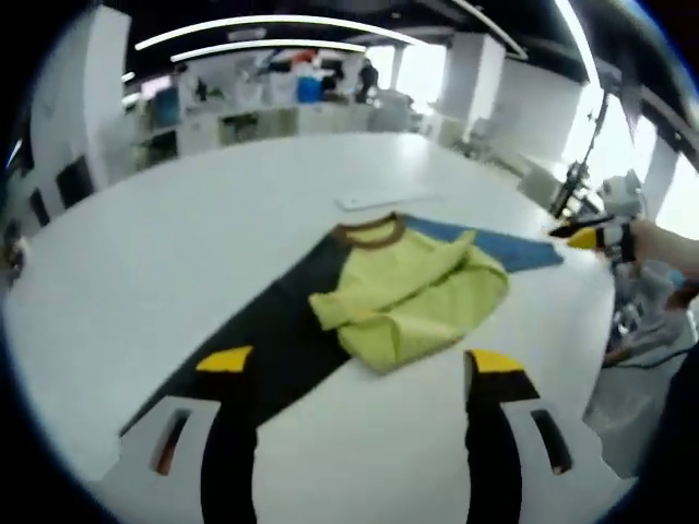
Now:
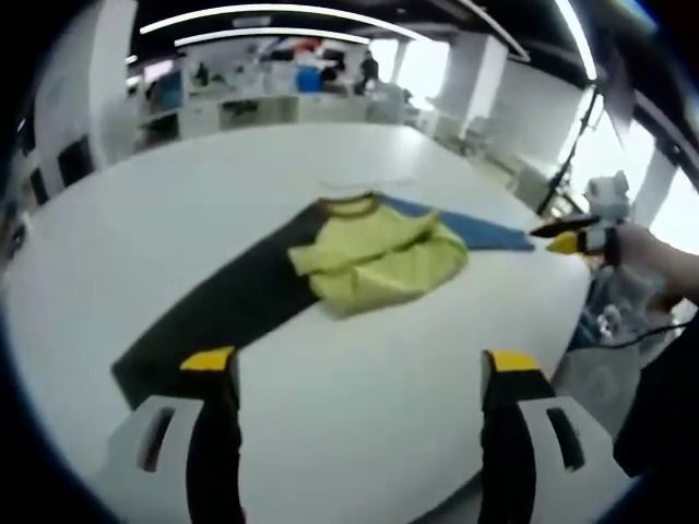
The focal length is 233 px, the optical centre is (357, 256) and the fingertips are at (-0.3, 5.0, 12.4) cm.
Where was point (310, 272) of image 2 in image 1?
[338, 325]
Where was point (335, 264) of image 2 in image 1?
[366, 312]
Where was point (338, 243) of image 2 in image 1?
[365, 283]
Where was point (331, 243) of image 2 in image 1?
[358, 284]
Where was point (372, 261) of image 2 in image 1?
[407, 301]
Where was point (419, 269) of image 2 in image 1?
[460, 305]
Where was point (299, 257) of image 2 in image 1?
[323, 306]
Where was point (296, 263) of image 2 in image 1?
[320, 315]
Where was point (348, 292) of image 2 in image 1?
[385, 345]
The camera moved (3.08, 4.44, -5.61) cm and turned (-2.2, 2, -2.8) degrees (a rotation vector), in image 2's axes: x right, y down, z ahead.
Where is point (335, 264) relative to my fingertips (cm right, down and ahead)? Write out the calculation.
In image 1: (366, 312)
Lens distortion: small
Corrected for the turn = (366, 312) rotated by (2.2, -2, 2.8) degrees = (355, 303)
Shift in y = 303 − 264 = 39 px
Pixels from centre = 303 − 256 = 47 px
Depth = (focal length × move down − pixels from centre × move ahead) / shift = (233 × 4.44 − 47 × (-5.61)) / 39 = (1034.52 − (-263.67)) / 39 = 1298.19 / 39 = 33.3 cm
Right of the camera = (x − centre x) × depth / focal length = (335 − 357) × 33.3 / 233 = -3.1 cm
Down from the camera = (y − centre y) × depth / focal length = (264 − 256) × 33.3 / 233 = 1.1 cm
From the fingertips = (right, down, depth) − fingertips = (-3.1, 1.1, 33.3) − (-0.3, 5.0, 12.4) = (-2.8, -3.9, 20.9) cm
Would closing now pinch that exact spot? no
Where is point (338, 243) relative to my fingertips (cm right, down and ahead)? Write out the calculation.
In image 1: (365, 283)
Lens distortion: small
Corrected for the turn = (365, 283) rotated by (2.2, -2, 2.8) degrees = (356, 274)
Shift in y = 274 − 243 = 31 px
Pixels from centre = 274 − 256 = 18 px
Depth = (focal length × move down − pixels from centre × move ahead) / shift = (233 × 4.44 − 18 × (-5.61)) / 31 = (1034.52 − (-100.98)) / 31 = 1135.5 / 31 = 36.6 cm
Right of the camera = (x − centre x) × depth / focal length = (338 − 357) × 36.6 / 233 = -3.0 cm
Down from the camera = (y − centre y) × depth / focal length = (243 − 256) × 36.6 / 233 = -2.0 cm
From the fingertips = (right, down, depth) − fingertips = (-3.0, -2.0, 36.6) − (-0.3, 5.0, 12.4) = (-2.7, -7.0, 24.2) cm
Would closing now pinch that exact spot? no
